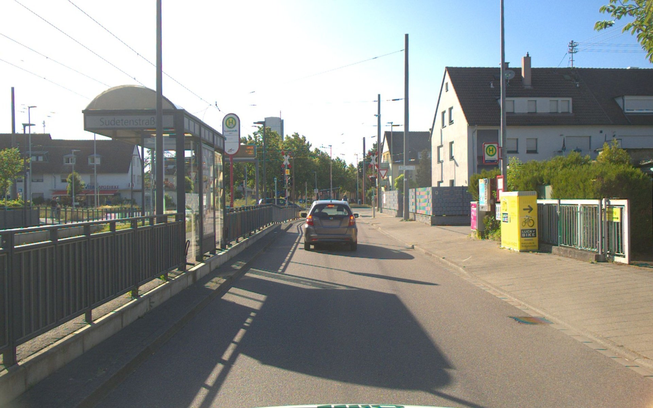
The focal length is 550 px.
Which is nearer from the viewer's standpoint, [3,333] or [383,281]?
[3,333]

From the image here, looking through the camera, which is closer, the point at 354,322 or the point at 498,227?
the point at 354,322

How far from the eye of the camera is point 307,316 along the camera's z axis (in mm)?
7302

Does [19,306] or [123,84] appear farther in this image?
[123,84]

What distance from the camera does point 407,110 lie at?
110ft

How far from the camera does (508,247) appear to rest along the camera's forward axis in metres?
15.3

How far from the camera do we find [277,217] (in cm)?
2998

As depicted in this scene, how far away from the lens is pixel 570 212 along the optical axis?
13233mm

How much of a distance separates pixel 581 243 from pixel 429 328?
7.52 metres

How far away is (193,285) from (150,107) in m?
3.04

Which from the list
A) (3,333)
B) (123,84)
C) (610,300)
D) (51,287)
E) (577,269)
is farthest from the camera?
(577,269)

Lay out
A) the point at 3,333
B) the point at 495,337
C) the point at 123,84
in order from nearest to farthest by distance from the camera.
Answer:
the point at 3,333, the point at 495,337, the point at 123,84

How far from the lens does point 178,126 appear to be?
31.2 feet

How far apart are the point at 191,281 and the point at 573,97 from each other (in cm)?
4149

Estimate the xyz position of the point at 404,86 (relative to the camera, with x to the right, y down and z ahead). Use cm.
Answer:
(447, -664, 3361)

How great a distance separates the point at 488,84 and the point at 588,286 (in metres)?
37.5

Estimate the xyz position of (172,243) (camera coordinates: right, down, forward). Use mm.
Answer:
(-2522, 643, 8714)

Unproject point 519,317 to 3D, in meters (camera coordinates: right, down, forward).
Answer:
(2.57, 1.52, 7.51)

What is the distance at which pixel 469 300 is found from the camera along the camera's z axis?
869 cm

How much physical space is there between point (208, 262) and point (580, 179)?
8637mm

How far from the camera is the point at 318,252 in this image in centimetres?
1627

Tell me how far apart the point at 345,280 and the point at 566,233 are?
19.6 ft

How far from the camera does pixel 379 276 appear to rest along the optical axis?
11.4 meters
